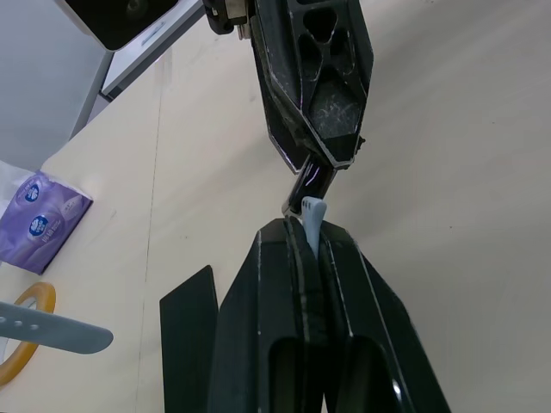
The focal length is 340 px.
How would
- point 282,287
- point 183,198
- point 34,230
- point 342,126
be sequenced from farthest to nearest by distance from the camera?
point 34,230
point 183,198
point 342,126
point 282,287

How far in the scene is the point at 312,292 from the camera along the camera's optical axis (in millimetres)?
65

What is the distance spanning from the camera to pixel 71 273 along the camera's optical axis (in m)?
0.403

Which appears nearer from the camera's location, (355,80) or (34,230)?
(355,80)

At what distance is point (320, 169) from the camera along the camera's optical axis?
9.2 centimetres

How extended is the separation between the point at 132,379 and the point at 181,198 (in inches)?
6.36

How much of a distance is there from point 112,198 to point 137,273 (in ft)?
0.551

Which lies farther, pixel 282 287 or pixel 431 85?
pixel 431 85

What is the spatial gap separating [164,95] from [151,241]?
286mm

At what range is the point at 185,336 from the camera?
9.26 inches

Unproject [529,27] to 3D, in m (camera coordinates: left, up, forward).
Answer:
(-0.144, 0.101, 0.188)

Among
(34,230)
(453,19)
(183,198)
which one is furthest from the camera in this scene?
(34,230)

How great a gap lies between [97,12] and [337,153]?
0.094m

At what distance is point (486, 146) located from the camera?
17.0 cm

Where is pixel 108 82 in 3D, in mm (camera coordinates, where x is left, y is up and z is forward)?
(474, 353, 957)

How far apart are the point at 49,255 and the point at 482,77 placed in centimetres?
51.3

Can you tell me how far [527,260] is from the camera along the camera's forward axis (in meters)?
0.137

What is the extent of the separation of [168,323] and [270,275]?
216mm

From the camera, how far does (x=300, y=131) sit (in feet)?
0.289

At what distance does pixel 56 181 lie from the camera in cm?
45.1

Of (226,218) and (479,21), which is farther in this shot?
(226,218)

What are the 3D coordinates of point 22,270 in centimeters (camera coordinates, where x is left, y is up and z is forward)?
(37.5, -9.6, 50.0)

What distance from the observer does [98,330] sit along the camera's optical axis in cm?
16.9
